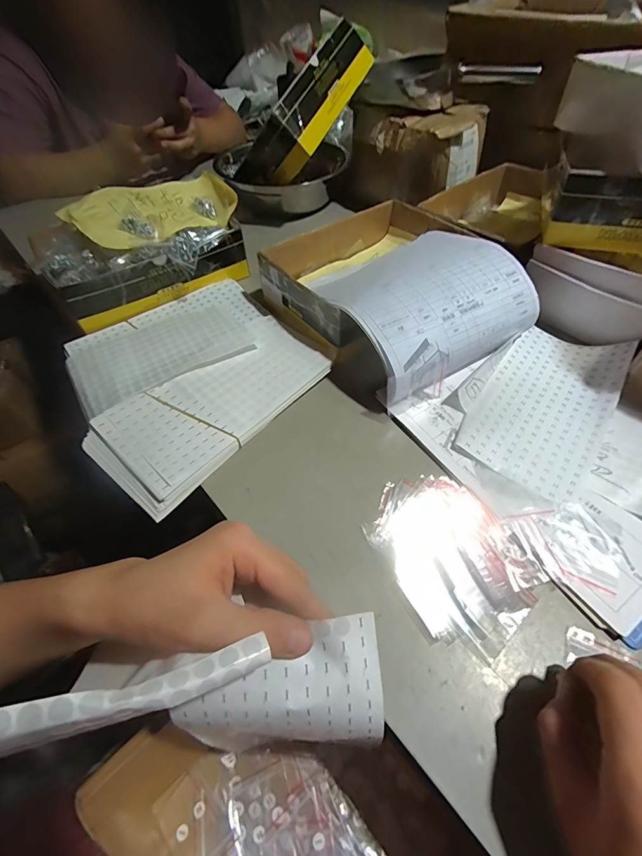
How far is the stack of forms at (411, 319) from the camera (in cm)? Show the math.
Endpoints: (340, 377), (535, 289)
True span ≈ 26.0 cm
Span in pixels = sqrt((535 - 340)^2 + (377 - 289)^2) = 214 px
Focal length ≈ 380 px
Depth = focal length * true span / span in pixels = 380 * 26.0 / 214 = 46.2 cm
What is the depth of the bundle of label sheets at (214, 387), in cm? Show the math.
Endpoints: (91, 458), (260, 309)
True span ≈ 26.5 cm
Span in pixels = sqrt((260 - 91)^2 + (458 - 309)^2) = 225 px
Depth = focal length * true span / span in pixels = 380 * 26.5 / 225 = 44.8 cm
